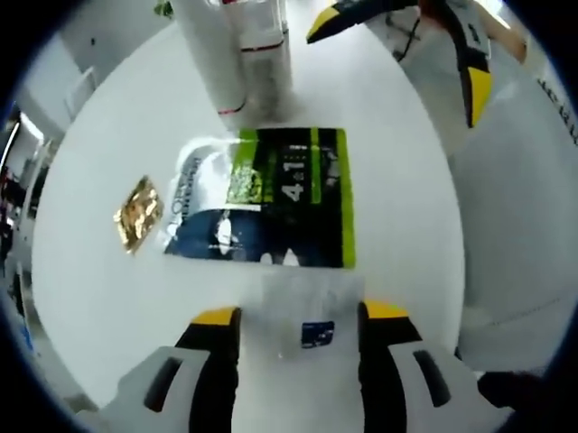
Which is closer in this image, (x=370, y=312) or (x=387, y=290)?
(x=370, y=312)

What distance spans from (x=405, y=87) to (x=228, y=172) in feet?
0.849

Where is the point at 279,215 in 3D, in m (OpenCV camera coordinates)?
(-0.010, -0.001, 0.138)

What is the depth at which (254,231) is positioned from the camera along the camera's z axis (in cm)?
13.5

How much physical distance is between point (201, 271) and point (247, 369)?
0.084 meters

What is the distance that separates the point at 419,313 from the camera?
4.47 inches

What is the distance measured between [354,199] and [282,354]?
0.418 ft

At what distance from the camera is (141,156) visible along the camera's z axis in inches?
6.71

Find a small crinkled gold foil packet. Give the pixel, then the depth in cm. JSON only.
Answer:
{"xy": [135, 212], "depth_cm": 14.7}

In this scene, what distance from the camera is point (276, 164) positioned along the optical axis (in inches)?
5.94

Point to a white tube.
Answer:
[213, 53]

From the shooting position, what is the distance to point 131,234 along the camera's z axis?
141 millimetres

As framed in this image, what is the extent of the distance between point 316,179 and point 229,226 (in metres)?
0.075

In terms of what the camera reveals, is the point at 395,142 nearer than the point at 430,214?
No

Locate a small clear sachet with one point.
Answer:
(302,317)

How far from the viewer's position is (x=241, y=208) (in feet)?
0.459

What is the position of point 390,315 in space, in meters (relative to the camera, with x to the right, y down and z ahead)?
(0.048, 0.049, 0.076)

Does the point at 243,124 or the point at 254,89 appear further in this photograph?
the point at 243,124

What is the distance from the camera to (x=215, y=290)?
0.126 m

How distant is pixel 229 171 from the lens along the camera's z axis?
0.495 feet

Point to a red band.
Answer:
(262, 49)
